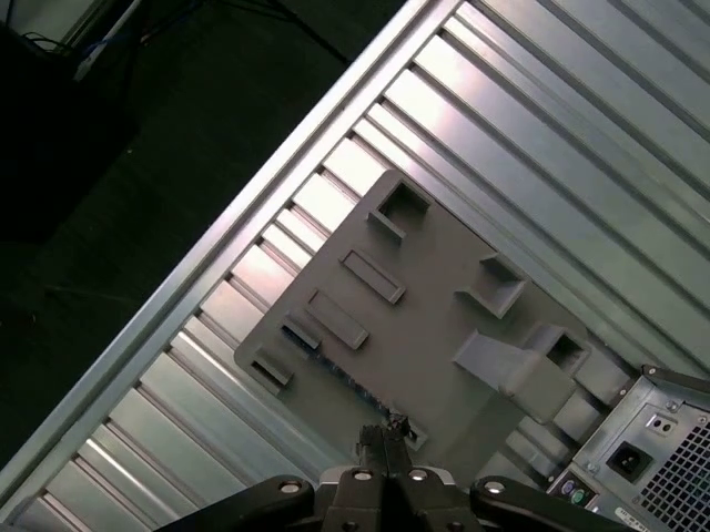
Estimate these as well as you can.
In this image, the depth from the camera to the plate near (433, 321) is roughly 0.361 m.
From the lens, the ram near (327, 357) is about 0.361 m away.
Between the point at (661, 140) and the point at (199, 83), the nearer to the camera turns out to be the point at (661, 140).
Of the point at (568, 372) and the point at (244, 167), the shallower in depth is the point at (568, 372).
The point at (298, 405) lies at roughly 0.360 m from the camera.
